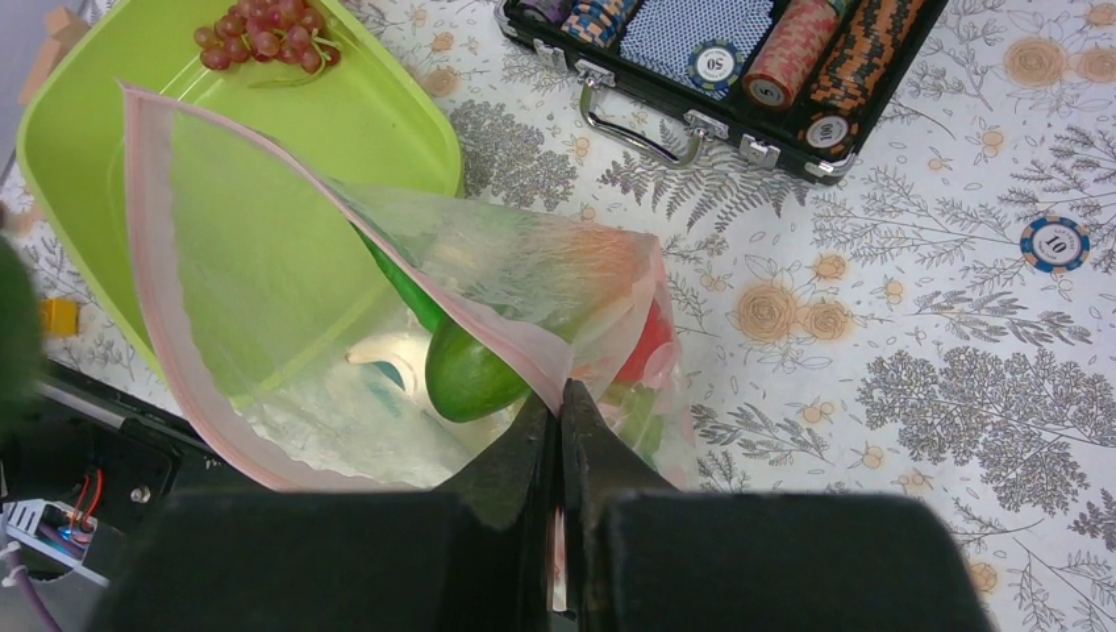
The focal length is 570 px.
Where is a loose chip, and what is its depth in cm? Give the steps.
Location: (1054, 240)
Edges: (1055, 216), (1055, 273)
Span in pixels = 273 - 216 = 57 px
True span ≈ 3.9 cm
Depth = focal length · true span / span in pixels = 570 · 3.9 / 57 = 39.0 cm
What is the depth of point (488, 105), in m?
0.48
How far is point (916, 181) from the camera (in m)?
0.41
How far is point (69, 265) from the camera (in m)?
0.53
